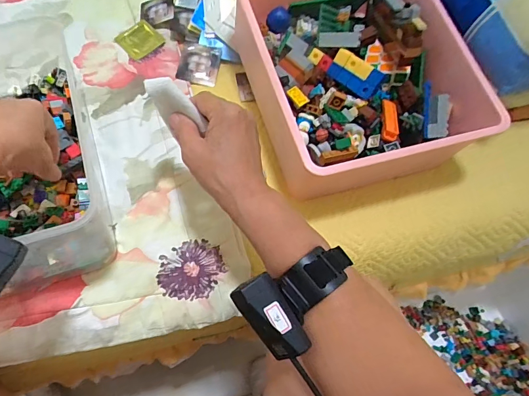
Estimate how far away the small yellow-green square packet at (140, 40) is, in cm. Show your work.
Endpoints: (124, 51), (156, 29)
Actual span ≈ 6.2 cm
Apparent span = √((156 − 124)² + (51 − 29)²) = 39 px
Focal length ≈ 370 px
Depth = focal length × actual span / apparent span = 370 × 6.2 / 39 = 58.8 cm
